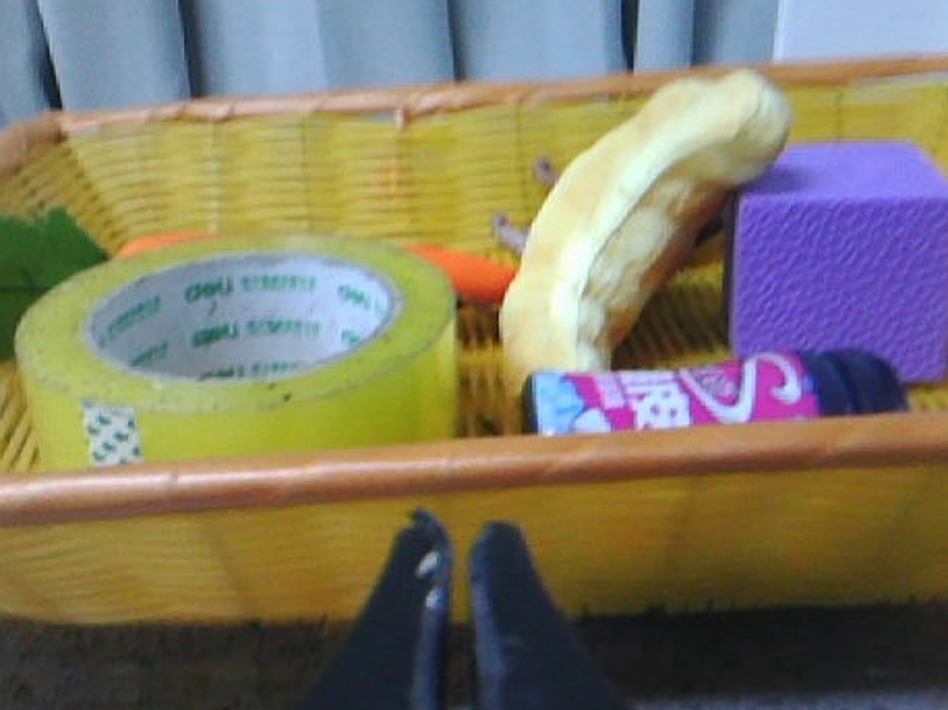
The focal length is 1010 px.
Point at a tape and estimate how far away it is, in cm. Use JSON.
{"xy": [197, 350], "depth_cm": 30.7}
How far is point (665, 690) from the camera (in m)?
0.216
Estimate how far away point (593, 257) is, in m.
0.313
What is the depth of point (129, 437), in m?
0.221
